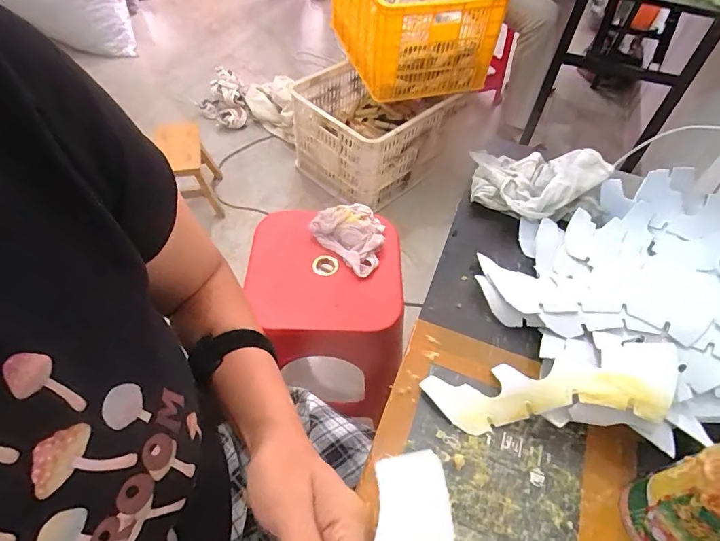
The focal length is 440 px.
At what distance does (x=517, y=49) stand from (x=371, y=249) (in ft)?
4.505

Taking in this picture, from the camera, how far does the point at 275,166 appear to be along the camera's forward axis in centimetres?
175.2

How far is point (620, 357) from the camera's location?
0.395 metres

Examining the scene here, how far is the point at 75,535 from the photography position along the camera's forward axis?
0.654 ft

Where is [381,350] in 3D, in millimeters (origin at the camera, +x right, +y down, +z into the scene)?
(37, 136, 746)

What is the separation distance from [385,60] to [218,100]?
2.669ft

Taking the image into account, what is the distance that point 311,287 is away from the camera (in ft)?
2.689

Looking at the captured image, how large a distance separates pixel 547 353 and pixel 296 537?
0.284m

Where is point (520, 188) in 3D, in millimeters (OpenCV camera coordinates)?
(192, -98, 522)

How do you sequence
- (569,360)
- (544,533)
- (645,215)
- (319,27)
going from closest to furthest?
(544,533), (569,360), (645,215), (319,27)

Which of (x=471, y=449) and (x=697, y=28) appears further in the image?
(x=697, y=28)

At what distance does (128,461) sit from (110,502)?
0.74 inches

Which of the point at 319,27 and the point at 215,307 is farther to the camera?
the point at 319,27

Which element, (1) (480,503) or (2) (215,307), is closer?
(1) (480,503)

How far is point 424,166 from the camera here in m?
1.554

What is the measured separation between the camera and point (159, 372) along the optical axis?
246 millimetres

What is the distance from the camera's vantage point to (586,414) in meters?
0.353

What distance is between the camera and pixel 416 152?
1.492 metres

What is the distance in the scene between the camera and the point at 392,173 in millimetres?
1490

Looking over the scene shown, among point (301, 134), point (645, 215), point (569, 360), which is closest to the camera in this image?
point (569, 360)

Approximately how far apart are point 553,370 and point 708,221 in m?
0.264

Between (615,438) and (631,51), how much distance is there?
2553 mm

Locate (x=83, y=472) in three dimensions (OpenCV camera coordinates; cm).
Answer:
(-13.0, 9.4, 20.5)
